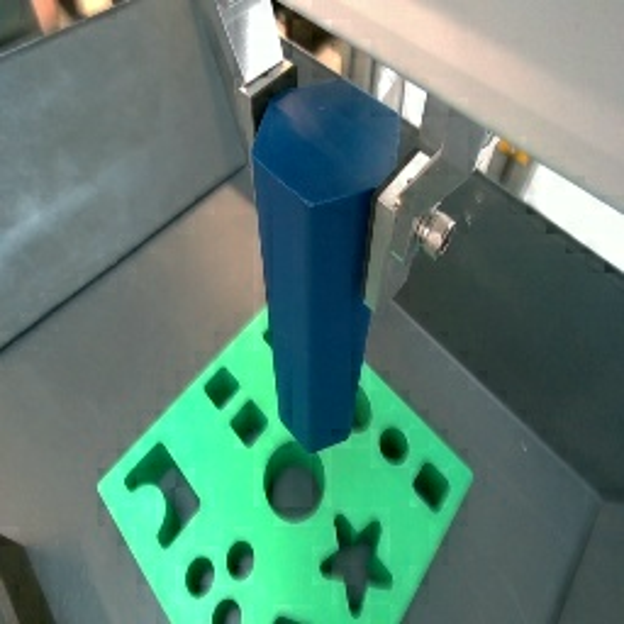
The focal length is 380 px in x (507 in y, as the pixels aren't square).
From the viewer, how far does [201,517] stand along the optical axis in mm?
308

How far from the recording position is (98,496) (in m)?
0.361

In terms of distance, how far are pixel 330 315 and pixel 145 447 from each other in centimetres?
25.2

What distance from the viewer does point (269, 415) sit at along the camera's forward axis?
348 millimetres

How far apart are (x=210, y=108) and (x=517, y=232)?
42.2 cm

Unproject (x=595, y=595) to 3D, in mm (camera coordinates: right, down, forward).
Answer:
(247, 181, 321)

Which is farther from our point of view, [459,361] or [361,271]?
[459,361]

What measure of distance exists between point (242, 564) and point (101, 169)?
1.264 feet

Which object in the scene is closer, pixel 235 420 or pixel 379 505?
pixel 379 505

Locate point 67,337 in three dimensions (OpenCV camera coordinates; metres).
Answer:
(-0.277, 0.023, 0.440)

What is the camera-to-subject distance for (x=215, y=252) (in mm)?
509

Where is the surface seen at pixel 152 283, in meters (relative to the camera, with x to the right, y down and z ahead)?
(-0.194, -0.027, 0.482)

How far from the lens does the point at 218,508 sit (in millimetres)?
312

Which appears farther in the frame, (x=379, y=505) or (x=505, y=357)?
(x=505, y=357)

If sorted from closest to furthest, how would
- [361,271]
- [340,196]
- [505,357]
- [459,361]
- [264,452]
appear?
[340,196], [361,271], [264,452], [505,357], [459,361]

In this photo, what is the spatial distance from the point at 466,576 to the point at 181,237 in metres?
0.443

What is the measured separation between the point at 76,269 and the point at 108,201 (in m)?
0.075

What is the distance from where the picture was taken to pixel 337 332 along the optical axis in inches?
6.27

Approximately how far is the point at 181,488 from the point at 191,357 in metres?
0.117

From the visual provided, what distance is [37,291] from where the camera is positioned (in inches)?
17.50

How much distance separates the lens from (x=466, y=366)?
0.428 meters

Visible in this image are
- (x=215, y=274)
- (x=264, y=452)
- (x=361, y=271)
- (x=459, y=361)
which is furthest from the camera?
(x=215, y=274)

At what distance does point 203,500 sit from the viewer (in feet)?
1.030
